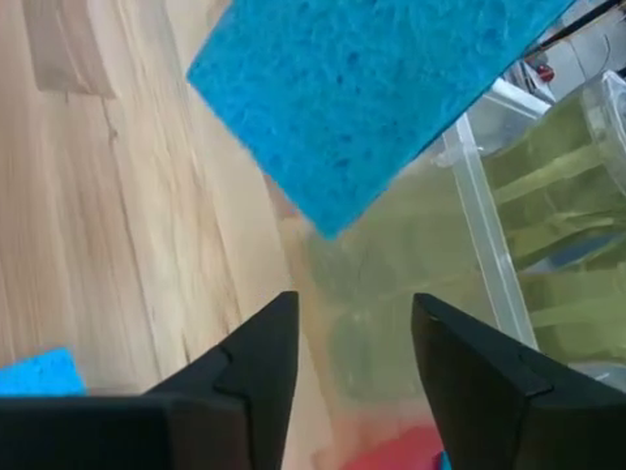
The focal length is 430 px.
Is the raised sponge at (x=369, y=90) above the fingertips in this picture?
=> Yes.
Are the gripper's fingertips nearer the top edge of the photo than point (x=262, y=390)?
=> Yes.
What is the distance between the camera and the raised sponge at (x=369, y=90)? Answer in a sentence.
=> The distance from the camera to the raised sponge at (x=369, y=90) is 4.0 inches.
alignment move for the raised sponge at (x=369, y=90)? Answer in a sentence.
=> Aiming the tool tip at the raised sponge at (x=369, y=90) without moving forward requires 0.1 inches to the right and 2.1 inches up.
